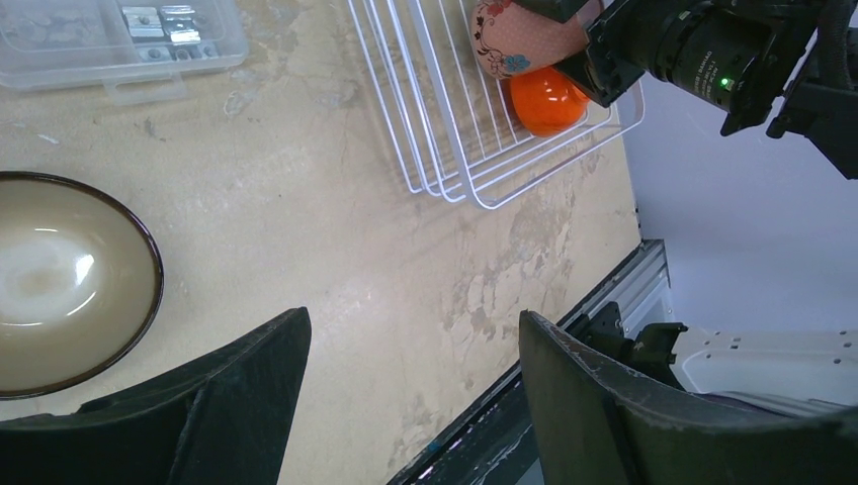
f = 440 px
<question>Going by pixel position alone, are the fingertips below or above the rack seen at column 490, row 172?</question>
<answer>below</answer>
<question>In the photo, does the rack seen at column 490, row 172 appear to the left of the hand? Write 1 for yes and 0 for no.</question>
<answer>0</answer>
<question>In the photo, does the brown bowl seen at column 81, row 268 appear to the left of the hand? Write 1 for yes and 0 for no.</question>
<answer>1</answer>
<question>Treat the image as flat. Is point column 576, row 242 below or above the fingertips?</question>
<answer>above</answer>
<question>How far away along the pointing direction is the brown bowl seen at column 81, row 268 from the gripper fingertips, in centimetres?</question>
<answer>8.8 cm</answer>
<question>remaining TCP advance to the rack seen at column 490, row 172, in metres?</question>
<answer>0.320 m</answer>
